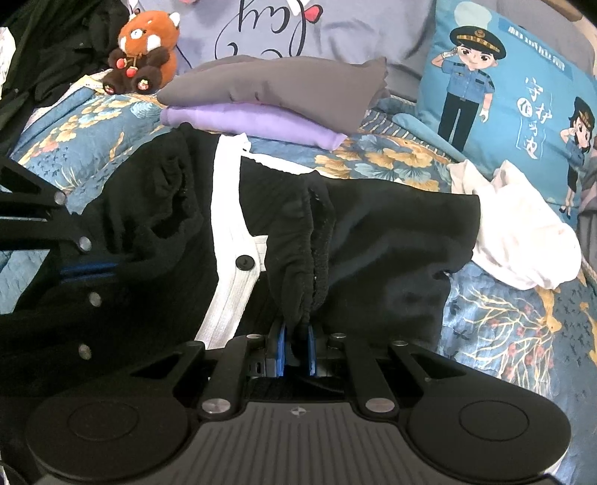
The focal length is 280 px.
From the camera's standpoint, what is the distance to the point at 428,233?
188mm

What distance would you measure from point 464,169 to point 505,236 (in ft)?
0.479

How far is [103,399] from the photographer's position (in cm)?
4.9

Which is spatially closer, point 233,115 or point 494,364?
point 494,364

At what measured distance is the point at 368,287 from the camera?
15.6 cm

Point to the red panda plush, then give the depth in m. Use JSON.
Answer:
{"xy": [144, 52], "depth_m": 0.412}

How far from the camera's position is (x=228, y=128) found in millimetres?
313

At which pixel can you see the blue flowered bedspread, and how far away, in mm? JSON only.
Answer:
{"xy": [504, 328], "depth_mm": 181}

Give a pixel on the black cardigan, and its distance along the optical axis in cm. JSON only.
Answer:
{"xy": [392, 238], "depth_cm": 17.4}

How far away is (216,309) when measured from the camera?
0.143 m

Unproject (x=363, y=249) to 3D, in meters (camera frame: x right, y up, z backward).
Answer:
(0.039, 0.007, -0.167)

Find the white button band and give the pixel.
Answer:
[228,238]

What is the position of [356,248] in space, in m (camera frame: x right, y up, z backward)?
(0.035, 0.007, -0.167)

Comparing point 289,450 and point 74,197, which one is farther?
point 74,197

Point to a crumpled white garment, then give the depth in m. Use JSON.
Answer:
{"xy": [522, 241], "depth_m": 0.186}

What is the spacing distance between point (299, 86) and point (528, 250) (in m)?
0.277

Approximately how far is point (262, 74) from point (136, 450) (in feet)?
1.083

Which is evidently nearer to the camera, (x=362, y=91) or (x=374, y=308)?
(x=374, y=308)

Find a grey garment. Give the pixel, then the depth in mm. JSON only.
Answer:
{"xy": [276, 84], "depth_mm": 254}

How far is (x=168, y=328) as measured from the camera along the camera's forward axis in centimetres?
13.1

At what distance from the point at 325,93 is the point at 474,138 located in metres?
0.251

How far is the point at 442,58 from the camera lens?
0.332 m

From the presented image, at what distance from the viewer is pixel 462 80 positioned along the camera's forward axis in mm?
319
